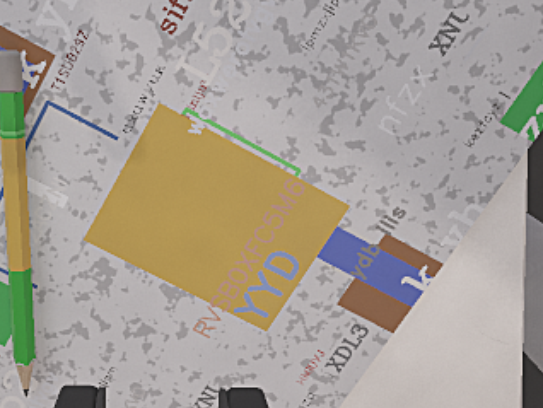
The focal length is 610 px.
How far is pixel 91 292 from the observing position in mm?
247

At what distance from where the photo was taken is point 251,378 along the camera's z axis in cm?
27.1

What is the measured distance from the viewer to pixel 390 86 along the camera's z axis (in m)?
0.234

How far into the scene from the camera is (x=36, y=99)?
0.709 ft

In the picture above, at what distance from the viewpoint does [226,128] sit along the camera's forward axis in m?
0.231

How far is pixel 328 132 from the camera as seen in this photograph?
237 millimetres

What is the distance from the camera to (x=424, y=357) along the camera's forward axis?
28.1cm

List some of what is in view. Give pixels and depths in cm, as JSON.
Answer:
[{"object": "pencil", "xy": [16, 210], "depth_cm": 22.1}]

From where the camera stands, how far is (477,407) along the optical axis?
29.4 cm
